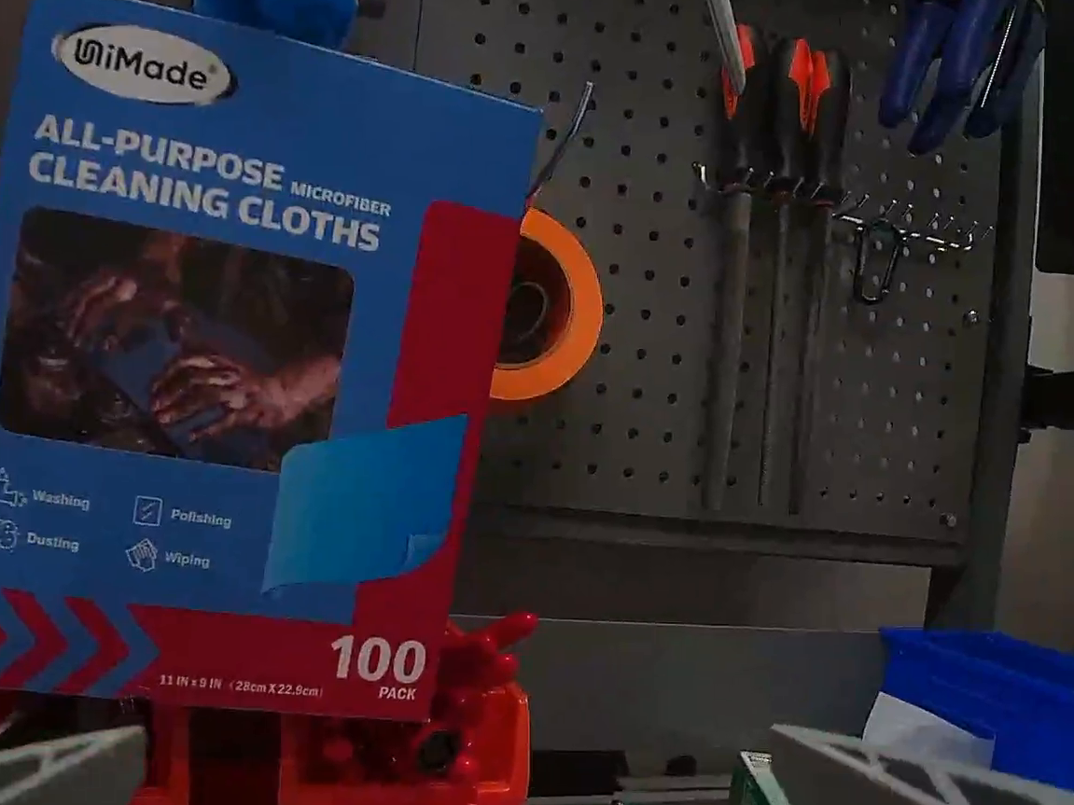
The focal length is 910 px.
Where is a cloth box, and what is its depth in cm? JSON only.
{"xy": [224, 353], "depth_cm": 30.6}
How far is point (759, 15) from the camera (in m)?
0.584
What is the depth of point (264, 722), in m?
0.377
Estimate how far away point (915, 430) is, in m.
0.643
